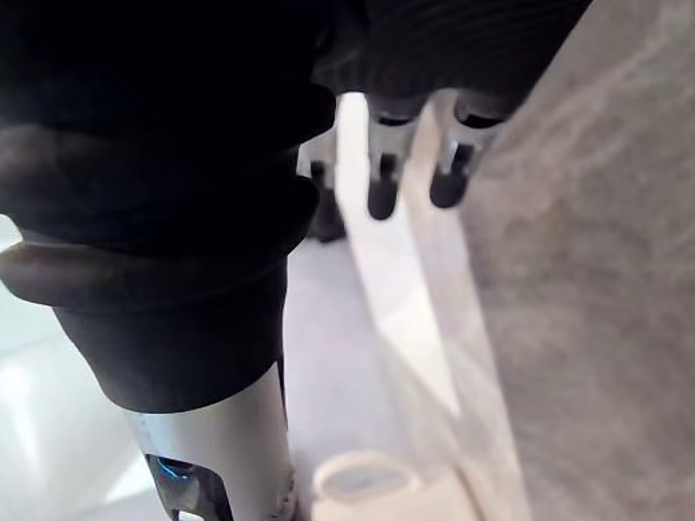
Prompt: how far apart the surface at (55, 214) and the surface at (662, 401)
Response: Straight-line distance, the surface at (55, 214) to the surface at (662, 401): 23.7 cm.

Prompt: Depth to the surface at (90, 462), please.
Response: From where the picture was taken, the surface at (90, 462) is about 71.8 cm away.

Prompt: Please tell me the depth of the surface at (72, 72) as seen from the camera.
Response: The z-distance from the camera to the surface at (72, 72) is 3.8 cm.

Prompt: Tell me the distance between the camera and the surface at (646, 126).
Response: The surface at (646, 126) lies at roughly 17.2 cm from the camera.

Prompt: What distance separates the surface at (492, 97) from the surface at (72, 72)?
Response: As the crow flies, the surface at (492, 97) to the surface at (72, 72) is 8.3 cm.

